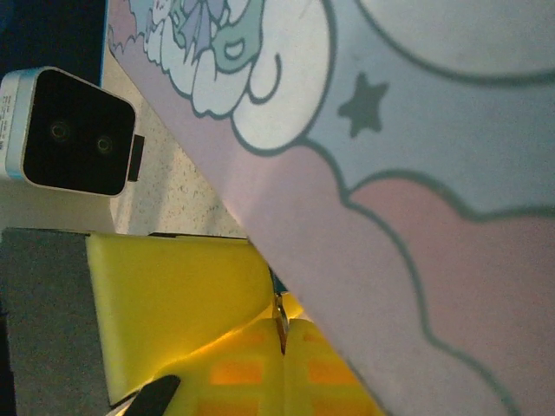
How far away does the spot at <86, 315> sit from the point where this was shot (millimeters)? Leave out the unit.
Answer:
68
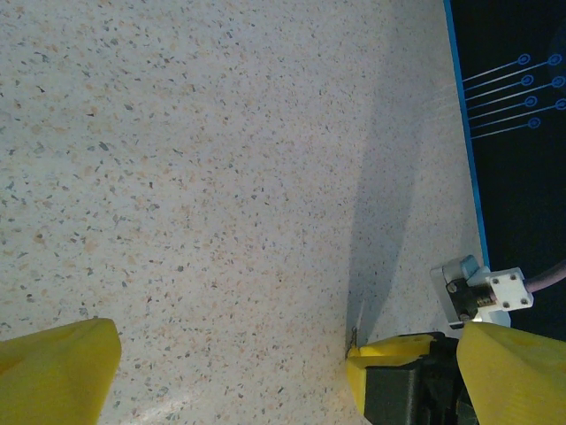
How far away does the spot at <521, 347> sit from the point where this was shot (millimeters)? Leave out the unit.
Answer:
73
